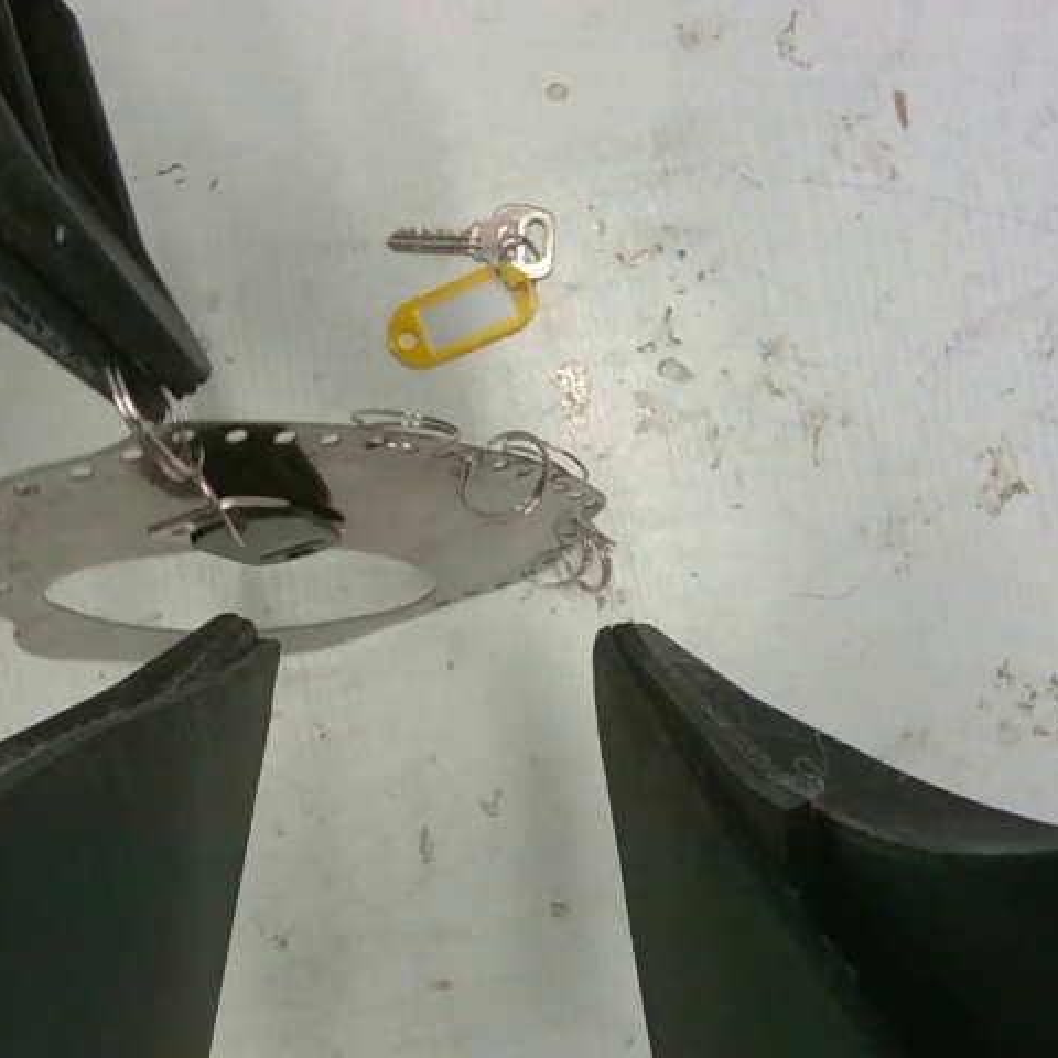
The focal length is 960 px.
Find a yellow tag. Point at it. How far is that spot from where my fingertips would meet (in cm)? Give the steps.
Where the fingertips would meet: at (427, 644), depth ≈ 14.9 cm
Yellow tag: at (477, 309), depth ≈ 30.7 cm
Ahead = object depth - fingertip depth = 30.7 - 14.9 = 15.8 cm
Right of the fingertips ≈ 1.3 cm
Down from the fingertips ≈ -8.8 cm
Straight-line distance = √(ahead² + right² + down²) = √(15.8² + 1.3² + (-8.8)²) = 18.1 cm
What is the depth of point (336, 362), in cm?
31.0
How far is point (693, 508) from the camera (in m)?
0.298
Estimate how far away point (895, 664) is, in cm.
29.1
